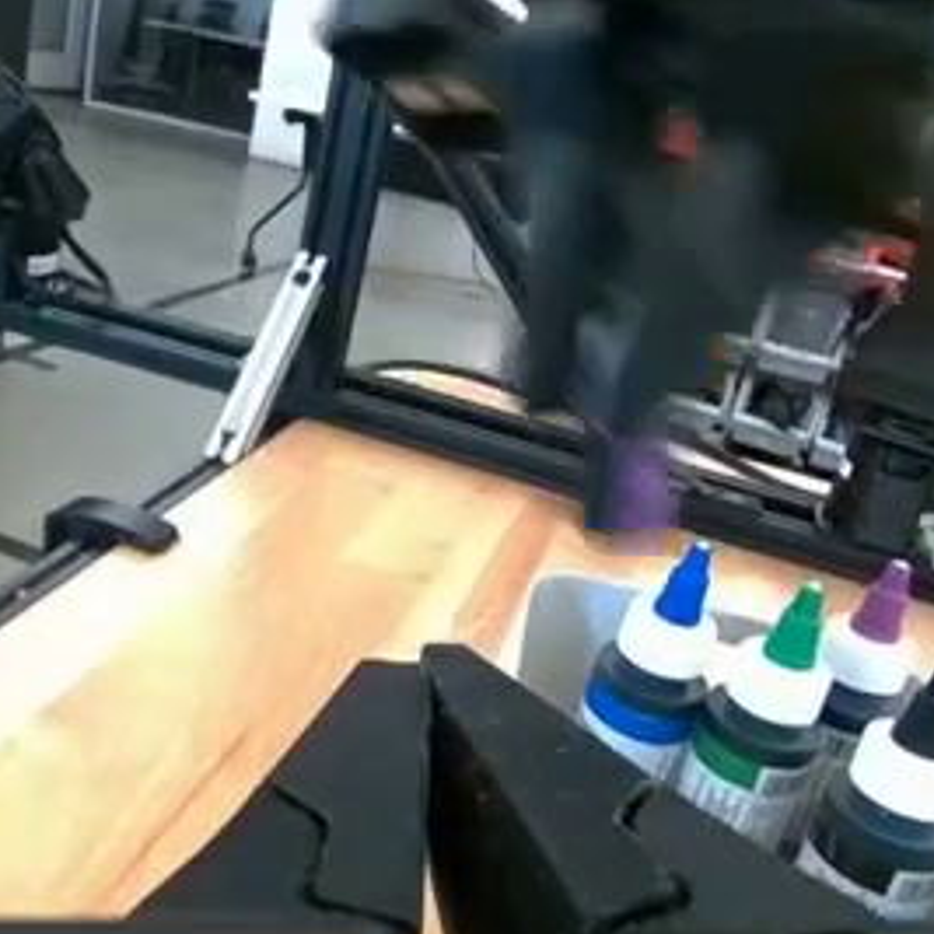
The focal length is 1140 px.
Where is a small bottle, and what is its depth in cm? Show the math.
Position in the image: (648, 690)
Endpoints: (620, 631), (704, 673)
Span in the image = sqrt((704 - 620)**2 + (673 - 631)**2) = 94 px
True span ~ 2.8 cm
Depth = focal length * true span / span in the image = 1140 * 2.8 / 94 = 34.0 cm
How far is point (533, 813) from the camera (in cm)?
7.1
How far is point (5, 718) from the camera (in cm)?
40.2
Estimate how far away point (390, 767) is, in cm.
7.7
